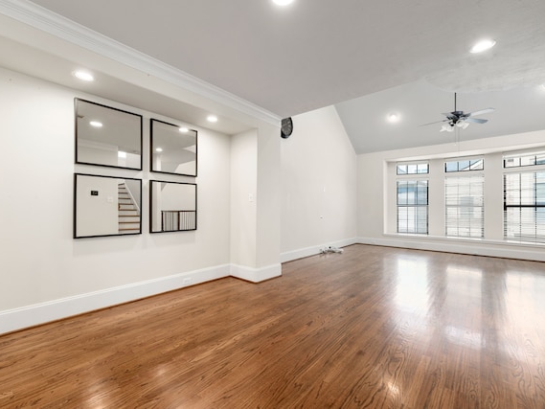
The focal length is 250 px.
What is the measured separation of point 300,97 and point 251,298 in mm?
2816

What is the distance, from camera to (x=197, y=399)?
1517mm

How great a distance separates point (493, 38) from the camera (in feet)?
7.60

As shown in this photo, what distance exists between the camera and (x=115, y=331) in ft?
7.57

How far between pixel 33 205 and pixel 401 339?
3.71 metres

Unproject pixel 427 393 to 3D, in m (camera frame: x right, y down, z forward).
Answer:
(0.99, 1.21, 1.64)

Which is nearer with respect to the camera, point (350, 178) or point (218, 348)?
point (218, 348)

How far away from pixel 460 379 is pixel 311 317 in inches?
51.5

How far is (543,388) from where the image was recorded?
1713mm

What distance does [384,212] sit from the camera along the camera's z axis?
7.96 m

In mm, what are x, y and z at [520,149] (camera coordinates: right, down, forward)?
(5960, -1314, 6258)

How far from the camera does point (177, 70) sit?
2752mm

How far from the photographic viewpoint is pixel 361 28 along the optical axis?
6.99ft

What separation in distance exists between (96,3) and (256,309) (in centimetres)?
317

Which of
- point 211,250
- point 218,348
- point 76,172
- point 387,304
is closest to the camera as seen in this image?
point 218,348

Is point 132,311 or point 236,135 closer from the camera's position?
point 132,311

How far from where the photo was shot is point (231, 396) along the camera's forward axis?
61.3 inches

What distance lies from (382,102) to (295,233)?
4.02m

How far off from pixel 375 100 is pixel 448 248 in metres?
4.38

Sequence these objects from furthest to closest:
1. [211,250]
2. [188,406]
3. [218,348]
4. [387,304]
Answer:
1. [211,250]
2. [387,304]
3. [218,348]
4. [188,406]

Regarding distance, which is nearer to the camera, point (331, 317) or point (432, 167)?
point (331, 317)

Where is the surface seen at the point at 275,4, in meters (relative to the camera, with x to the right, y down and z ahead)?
(0.02, -1.50, 1.88)

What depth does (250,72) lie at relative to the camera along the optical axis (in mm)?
2825
